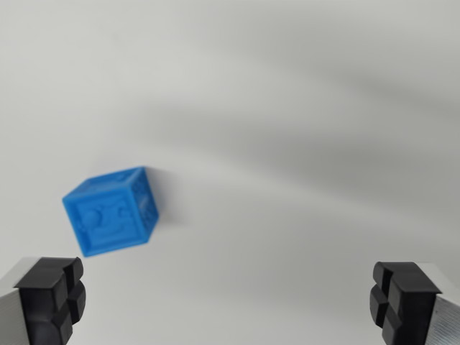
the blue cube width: 7.1 cm
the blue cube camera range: 28.9 cm
